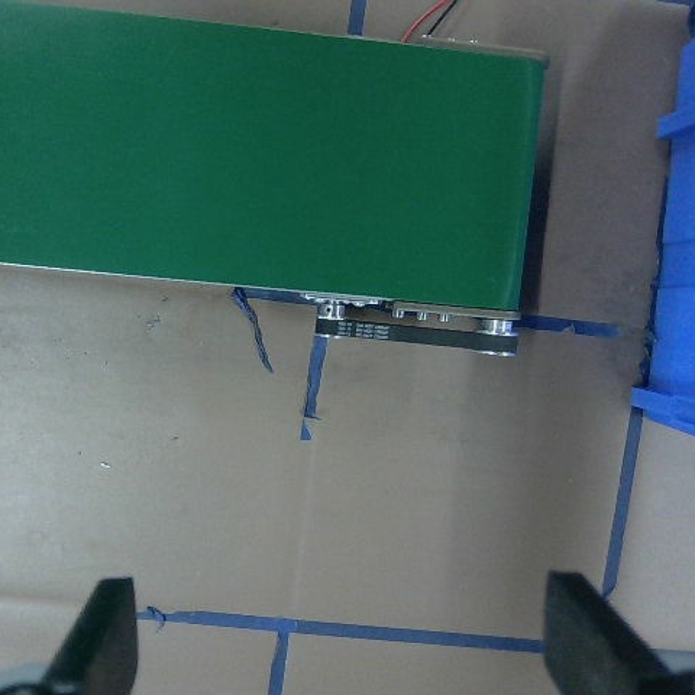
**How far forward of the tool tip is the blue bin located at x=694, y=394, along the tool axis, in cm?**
27.0cm

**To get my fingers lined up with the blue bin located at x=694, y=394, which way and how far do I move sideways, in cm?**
right: 24.7cm

